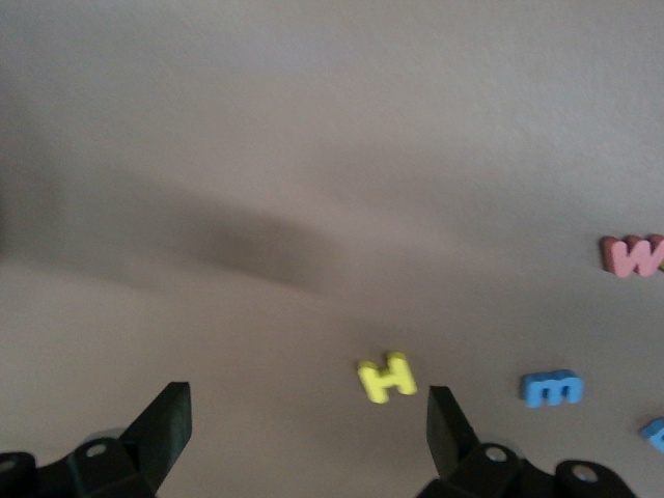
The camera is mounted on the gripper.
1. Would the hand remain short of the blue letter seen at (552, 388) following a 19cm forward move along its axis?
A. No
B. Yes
A
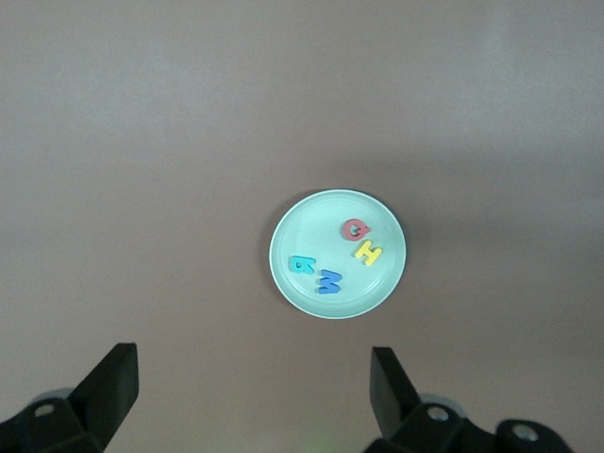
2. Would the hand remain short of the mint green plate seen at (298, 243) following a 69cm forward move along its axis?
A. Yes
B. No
B
